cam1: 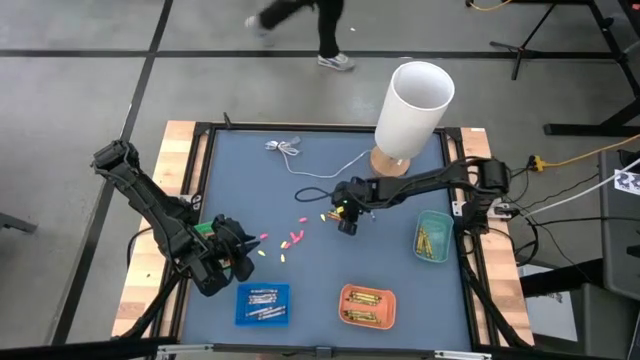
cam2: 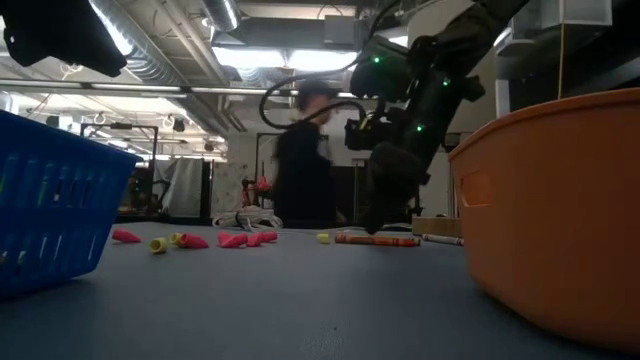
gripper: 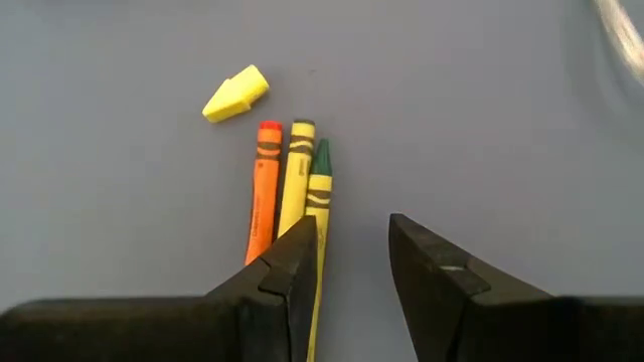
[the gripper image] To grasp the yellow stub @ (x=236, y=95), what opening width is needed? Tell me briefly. The yellow stub @ (x=236, y=95): about 0.5 inches.
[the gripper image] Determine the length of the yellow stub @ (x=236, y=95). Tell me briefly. About 1.0 inches, I think.
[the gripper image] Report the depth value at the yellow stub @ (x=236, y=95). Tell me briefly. 4.8 inches, roughly.
